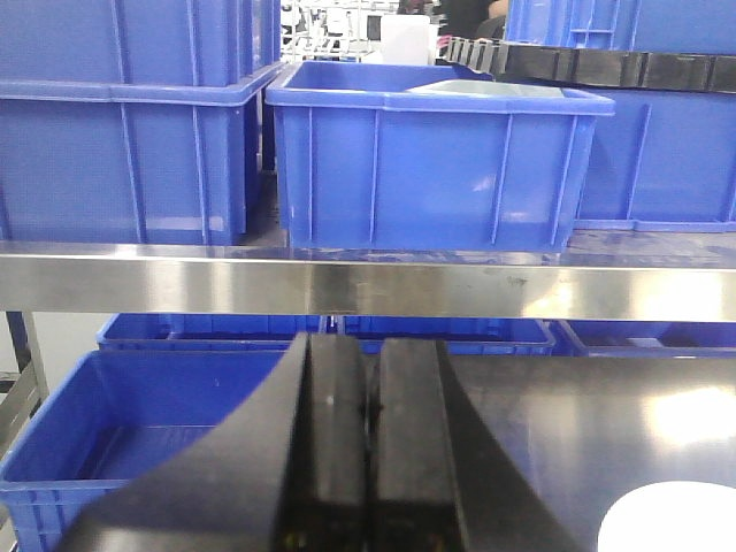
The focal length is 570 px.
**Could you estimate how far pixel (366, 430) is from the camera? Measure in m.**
0.092

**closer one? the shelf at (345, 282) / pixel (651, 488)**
pixel (651, 488)

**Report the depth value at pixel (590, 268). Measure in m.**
0.569

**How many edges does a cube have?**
A cube has 12 edges.

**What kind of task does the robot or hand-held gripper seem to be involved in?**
Handling or sorting items into bins

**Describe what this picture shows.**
A dark gripper points towards a metal workstation with blue plastic bins on and below a steel shelf, and part of a person is visible in the background.

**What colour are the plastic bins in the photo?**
The plastic bins are blue.

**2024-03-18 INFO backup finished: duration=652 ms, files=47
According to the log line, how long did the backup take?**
The backup took 652 ms.

